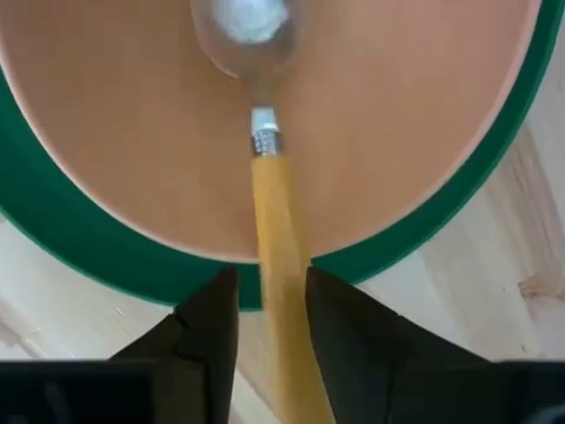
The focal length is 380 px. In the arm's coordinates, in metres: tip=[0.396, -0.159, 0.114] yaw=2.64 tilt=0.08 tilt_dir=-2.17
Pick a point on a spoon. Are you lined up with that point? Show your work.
Spoon: pixel (247, 28)
Where the gripper would land: (266, 246)
Offset right in the image ≈ -0.005 m
Offset up in the image ≈ 0.085 m
Image right, in the arm's axes = (cos(yaw), sin(yaw)) = (cos(2.64), sin(2.64)) = (-0.877, 0.481)
Image up, in the arm's axes = (-sin(yaw), cos(yaw)) = (-0.481, -0.877)
Move = offset right × image right + offset up × image up = -0.005 × (-0.877, 0.481) + 0.085 × (-0.481, -0.877) = (-0.037, -0.077) m
Goal = tip + move = (0.396, -0.159) + (-0.037, -0.077) = (0.359, -0.236) m
Length of the move = √((-0.037)² + (-0.077)²) = 0.085 m
Lined up (within 0.02 m)? 0.085 ≥ 0.02, so no
